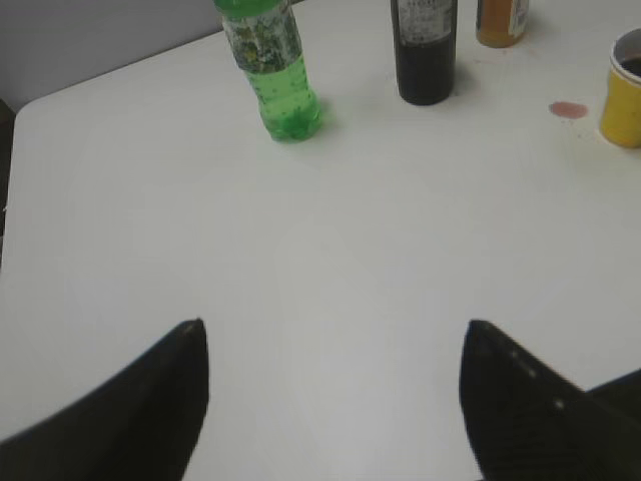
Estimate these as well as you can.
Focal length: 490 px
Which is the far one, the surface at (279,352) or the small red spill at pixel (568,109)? small red spill at pixel (568,109)
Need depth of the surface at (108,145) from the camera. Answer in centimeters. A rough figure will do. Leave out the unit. 51
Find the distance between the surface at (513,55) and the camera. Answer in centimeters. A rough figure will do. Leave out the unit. 48
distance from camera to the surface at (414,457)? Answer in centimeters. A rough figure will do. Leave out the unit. 30
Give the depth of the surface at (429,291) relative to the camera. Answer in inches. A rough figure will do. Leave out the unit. 14
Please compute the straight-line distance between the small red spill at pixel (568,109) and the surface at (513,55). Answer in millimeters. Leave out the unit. 86
